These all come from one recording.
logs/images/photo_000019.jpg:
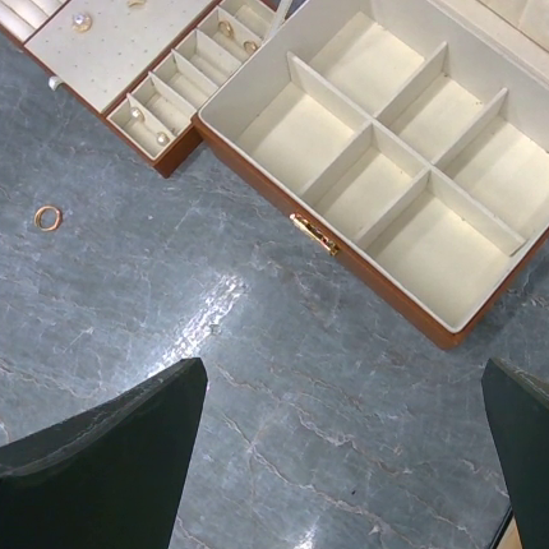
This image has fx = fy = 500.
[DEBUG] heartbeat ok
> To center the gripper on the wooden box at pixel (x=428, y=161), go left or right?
Right.
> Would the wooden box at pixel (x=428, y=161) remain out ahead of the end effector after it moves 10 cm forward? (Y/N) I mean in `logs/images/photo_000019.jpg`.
Y.
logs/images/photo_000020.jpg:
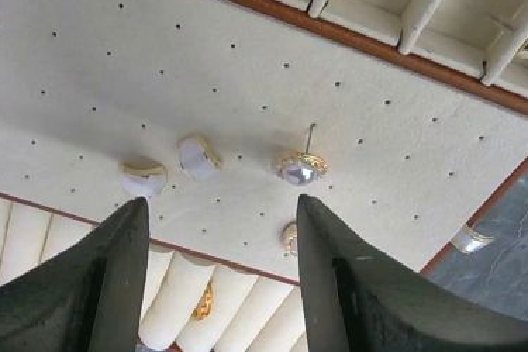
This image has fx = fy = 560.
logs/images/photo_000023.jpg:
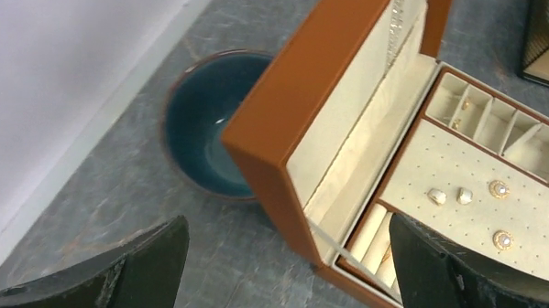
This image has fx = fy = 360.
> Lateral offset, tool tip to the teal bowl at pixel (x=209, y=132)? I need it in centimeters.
7.8 cm left.
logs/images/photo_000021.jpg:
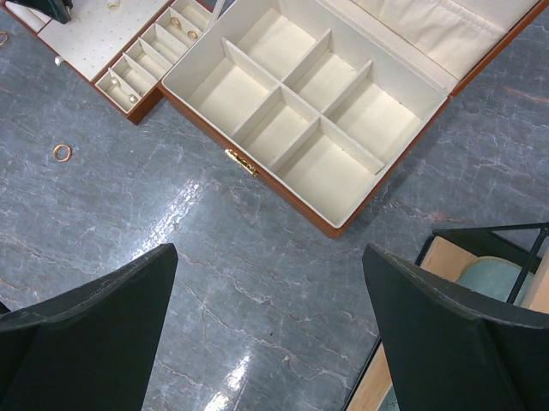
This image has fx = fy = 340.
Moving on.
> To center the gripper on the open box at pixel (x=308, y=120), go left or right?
Right.
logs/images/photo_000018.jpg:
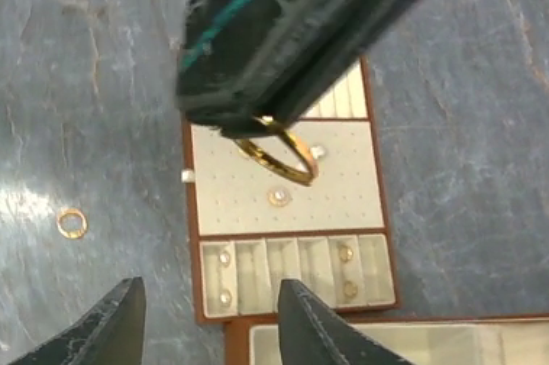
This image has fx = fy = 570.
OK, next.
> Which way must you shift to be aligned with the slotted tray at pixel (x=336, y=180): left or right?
Right.
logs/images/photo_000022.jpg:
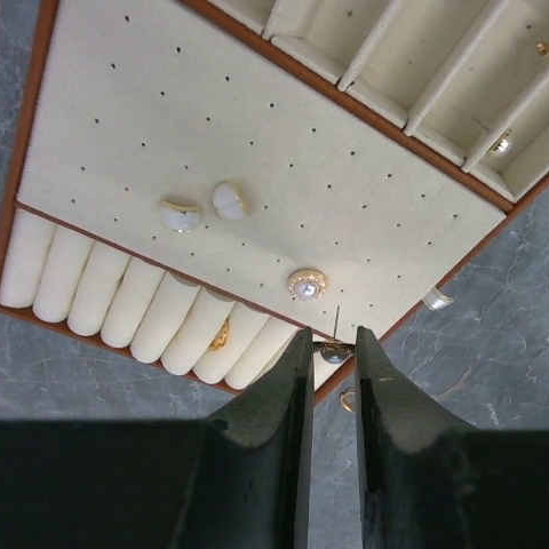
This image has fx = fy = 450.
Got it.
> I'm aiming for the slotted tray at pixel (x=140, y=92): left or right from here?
Left.
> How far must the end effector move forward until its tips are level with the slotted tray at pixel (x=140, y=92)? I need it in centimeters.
4.8 cm.
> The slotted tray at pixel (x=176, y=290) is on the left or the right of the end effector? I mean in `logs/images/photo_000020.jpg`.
Left.
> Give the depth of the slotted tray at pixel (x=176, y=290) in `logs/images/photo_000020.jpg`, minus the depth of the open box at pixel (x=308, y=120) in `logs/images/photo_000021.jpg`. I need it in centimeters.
-16.5 cm.
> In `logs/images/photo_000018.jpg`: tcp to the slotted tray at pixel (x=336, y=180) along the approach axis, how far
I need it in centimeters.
22.7 cm.
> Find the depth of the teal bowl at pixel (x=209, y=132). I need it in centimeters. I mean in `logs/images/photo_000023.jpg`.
34.8 cm.
